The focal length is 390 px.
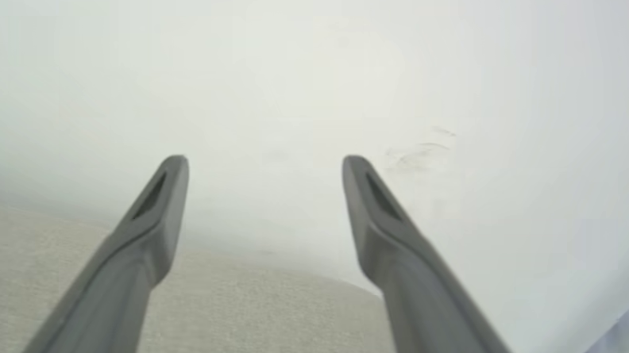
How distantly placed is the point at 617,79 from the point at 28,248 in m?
0.72

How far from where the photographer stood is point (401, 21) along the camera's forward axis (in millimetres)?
469

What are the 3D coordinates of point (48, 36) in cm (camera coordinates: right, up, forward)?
(-32.0, 16.9, 41.6)

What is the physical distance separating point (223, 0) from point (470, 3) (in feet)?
0.95

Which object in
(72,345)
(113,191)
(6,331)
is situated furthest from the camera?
(113,191)

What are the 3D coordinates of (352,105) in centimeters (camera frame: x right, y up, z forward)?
(4.8, 9.5, 51.8)

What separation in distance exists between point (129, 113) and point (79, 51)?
0.10m

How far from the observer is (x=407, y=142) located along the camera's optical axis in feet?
1.83

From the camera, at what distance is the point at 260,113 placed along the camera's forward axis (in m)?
0.51

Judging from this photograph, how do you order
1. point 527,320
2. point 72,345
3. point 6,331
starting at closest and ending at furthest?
1. point 72,345
2. point 6,331
3. point 527,320

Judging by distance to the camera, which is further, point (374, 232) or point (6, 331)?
point (6, 331)

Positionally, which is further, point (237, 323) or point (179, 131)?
point (179, 131)

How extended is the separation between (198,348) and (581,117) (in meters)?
0.57

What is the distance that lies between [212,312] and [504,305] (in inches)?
23.98

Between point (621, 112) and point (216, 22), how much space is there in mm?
560

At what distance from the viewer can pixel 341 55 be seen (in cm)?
48.1

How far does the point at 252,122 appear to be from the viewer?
51.3 centimetres

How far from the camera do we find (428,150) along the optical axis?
570 millimetres

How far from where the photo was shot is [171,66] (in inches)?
18.02

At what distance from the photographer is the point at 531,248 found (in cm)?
70.1

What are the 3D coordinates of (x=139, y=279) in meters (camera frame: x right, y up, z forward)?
(-0.034, -0.020, 0.072)

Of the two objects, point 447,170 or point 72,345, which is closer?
point 72,345

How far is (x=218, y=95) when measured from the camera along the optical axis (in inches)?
19.12
